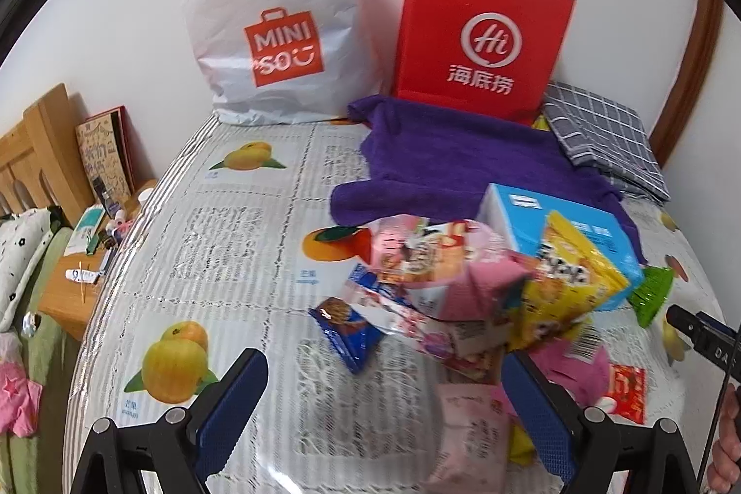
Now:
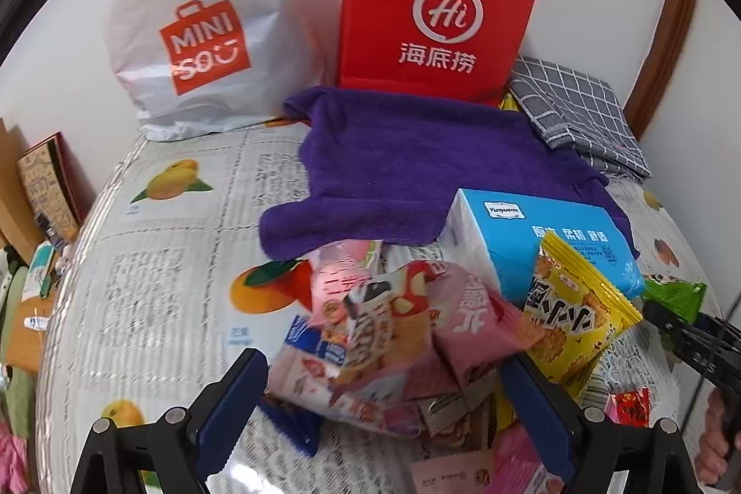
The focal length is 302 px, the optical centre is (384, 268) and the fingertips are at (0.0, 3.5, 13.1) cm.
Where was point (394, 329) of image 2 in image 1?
[440, 256]
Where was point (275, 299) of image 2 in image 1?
[339, 252]
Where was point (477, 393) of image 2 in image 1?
[496, 337]
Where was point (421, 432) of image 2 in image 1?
[450, 355]
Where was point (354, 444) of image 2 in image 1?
[393, 369]
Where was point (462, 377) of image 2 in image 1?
[486, 301]
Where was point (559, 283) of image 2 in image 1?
[560, 247]
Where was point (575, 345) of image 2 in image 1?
[572, 294]
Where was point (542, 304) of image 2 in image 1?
[546, 259]
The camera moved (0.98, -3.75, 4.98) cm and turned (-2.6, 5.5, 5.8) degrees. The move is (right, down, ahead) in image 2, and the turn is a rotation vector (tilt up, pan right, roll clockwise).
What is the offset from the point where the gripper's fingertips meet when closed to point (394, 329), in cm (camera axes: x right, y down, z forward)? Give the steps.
In image 1: (440, 256)
Lens distortion: small
With the camera's turn undone = (440, 256) rotated by (2.6, -5.5, -5.8) degrees = (408, 238)
Disparity in y = 238 - 329 = -91 px
Pixels from centre = 238 - 268 = -30 px
Depth = (focal length * move down - pixels from centre * move ahead) / disparity = (302 * (-3.75) - (-30) * 4.98) / (-91) = (-1132.5 - (-149.4)) / (-91) = -983.1 / (-91) = 10.8 cm
Right of the camera = (x - centre x) * depth / focal length = (394 - 384) * 10.8 / 302 = 0.4 cm
Down from the camera = (y - centre y) * depth / focal length = (329 - 268) * 10.8 / 302 = 2.2 cm
Offset = (right, down, depth) - fingertips = (0.4, 2.2, 10.8) - (0.0, 3.5, 13.1) = (0.4, -1.3, -2.3) cm
Between the fingers? maybe
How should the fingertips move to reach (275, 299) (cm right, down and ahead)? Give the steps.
In image 1: (339, 252)
Lens distortion: small
With the camera's turn undone = (339, 252) rotated by (2.6, -5.5, -5.8) degrees = (307, 244)
Disparity in y = 244 - 299 = -55 px
Pixels from centre = 244 - 268 = -24 px
Depth = (focal length * move down - pixels from centre * move ahead) / disparity = (302 * (-3.75) - (-24) * 4.98) / (-55) = (-1132.5 - (-119.52)) / (-55) = -1012.98 / (-55) = 18.4 cm
Right of the camera: about -7.0 cm
Down from the camera: about 2.0 cm
Offset = (right, down, depth) - fingertips = (-7.0, 2.0, 18.4) - (0.0, 3.5, 13.1) = (-7.0, -1.5, 5.3) cm
Between the fingers? no
